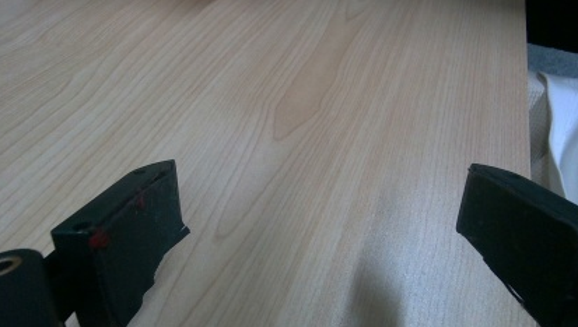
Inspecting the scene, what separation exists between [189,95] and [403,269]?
0.143 metres

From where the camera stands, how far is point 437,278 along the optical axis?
4.78 inches

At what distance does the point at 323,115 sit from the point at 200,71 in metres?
0.082

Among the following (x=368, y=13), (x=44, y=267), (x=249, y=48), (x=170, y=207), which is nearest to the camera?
(x=44, y=267)

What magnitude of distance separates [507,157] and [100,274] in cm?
18.4

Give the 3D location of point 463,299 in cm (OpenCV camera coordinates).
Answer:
(6.8, 5.3, 11.7)

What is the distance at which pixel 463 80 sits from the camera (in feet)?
0.635

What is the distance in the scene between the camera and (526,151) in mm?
161

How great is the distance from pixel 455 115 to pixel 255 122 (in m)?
0.116

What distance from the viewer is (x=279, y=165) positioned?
150 millimetres

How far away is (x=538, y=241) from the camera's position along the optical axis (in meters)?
0.065

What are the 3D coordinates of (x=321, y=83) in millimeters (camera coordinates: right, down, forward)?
(20, -49, 186)

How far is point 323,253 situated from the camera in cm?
12.6

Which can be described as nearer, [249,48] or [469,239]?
[469,239]

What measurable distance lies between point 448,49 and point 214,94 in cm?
16.4

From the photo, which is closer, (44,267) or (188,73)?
(44,267)

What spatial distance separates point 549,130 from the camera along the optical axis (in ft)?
0.600

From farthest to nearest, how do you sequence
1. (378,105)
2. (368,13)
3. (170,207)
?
(368,13)
(378,105)
(170,207)

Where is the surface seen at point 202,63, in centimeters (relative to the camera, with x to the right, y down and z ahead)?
(-5.5, -6.3, 19.3)

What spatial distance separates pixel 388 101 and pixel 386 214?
0.075 meters

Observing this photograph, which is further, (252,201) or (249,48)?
(249,48)

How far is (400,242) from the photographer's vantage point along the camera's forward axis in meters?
0.130

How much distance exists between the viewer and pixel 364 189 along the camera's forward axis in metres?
0.144
